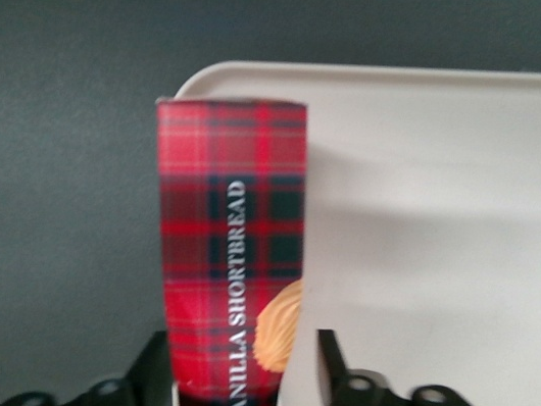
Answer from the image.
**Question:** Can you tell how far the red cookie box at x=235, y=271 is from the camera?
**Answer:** Approximately 11.0 centimeters.

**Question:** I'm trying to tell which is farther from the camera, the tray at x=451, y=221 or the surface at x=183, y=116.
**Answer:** The tray at x=451, y=221.

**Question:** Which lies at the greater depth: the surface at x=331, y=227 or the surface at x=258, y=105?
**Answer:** The surface at x=331, y=227.

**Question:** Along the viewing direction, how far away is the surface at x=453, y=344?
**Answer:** Approximately 23.1 centimeters.

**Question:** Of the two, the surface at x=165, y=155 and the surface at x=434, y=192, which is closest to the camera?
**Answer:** The surface at x=165, y=155.

